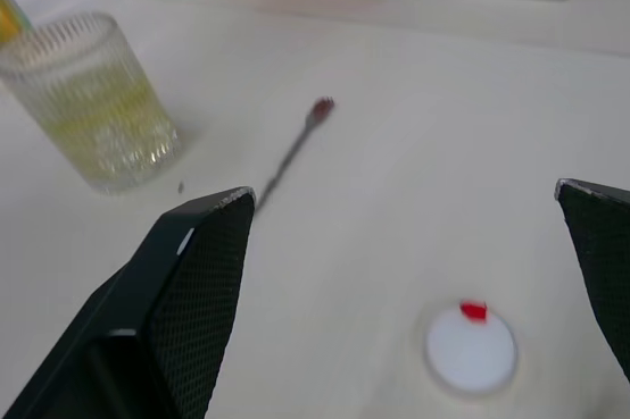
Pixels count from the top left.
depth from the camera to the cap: 18.2 cm
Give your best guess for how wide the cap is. 3.8 cm
